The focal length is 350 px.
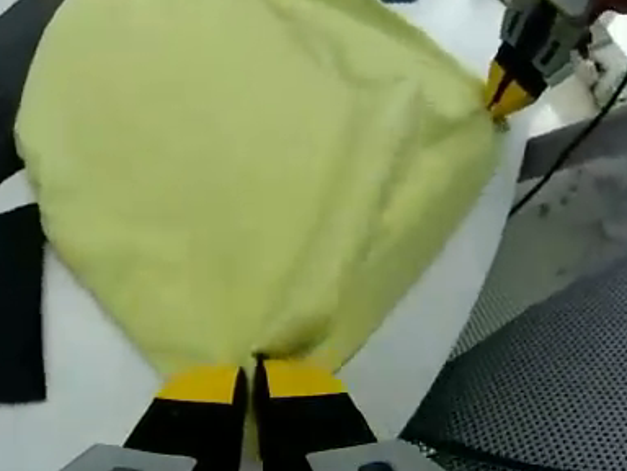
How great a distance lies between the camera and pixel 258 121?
181 millimetres

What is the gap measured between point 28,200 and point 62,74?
0.09 m

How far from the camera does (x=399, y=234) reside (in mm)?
180

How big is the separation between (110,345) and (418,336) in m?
0.14

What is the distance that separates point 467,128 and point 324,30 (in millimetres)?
136

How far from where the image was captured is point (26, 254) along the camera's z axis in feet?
0.37

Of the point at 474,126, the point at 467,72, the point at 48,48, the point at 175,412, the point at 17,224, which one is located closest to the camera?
the point at 175,412

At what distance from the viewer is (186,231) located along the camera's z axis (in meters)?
0.14

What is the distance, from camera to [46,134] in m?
0.13

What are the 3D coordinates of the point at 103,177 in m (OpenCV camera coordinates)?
(-0.095, -0.026, 0.136)

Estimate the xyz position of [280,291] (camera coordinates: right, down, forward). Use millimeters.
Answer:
(-14, 24, 145)

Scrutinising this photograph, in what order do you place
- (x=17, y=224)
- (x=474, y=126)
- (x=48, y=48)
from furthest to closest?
(x=474, y=126)
(x=48, y=48)
(x=17, y=224)

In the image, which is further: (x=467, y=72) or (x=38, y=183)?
(x=467, y=72)

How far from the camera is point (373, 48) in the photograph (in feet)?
0.82

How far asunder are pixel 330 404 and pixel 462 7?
22.33 inches

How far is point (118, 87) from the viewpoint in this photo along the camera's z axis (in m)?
0.16

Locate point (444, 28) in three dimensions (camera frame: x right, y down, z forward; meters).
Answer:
(0.170, -0.237, 0.341)

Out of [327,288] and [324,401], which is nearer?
[324,401]

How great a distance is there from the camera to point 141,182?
0.467ft

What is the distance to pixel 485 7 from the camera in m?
0.48

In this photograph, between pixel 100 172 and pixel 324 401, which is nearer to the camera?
pixel 324 401

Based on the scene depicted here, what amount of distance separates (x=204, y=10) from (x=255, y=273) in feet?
0.66
